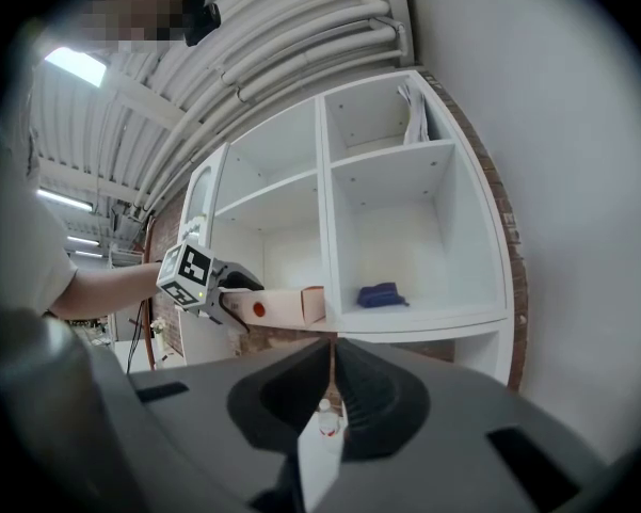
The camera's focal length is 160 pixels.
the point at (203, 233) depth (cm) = 46
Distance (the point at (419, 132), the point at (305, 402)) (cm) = 43
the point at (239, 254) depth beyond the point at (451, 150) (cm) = 33
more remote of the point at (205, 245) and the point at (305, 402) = point at (205, 245)
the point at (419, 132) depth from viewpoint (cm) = 25
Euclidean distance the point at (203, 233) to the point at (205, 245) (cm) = 5
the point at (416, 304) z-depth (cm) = 28
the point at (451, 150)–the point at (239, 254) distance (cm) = 68
